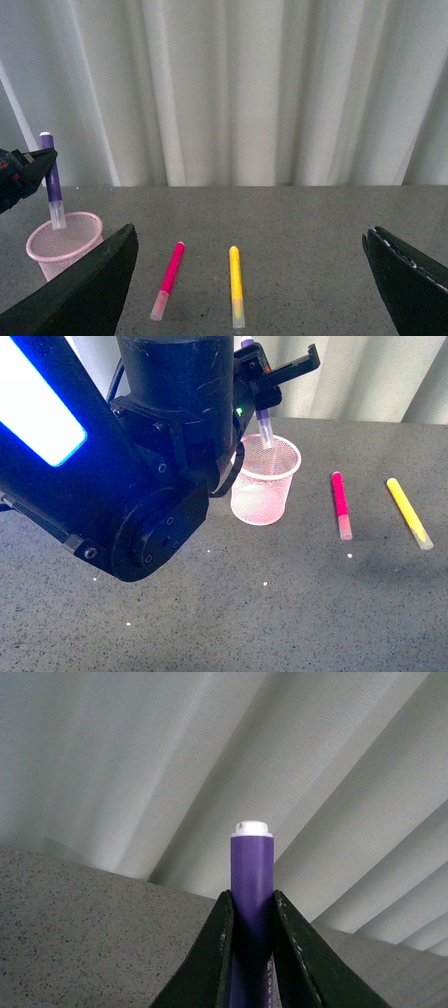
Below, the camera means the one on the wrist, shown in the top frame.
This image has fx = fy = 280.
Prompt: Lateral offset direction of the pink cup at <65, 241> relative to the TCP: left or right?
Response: Left

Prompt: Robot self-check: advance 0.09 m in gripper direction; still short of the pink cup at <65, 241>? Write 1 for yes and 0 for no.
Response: 1

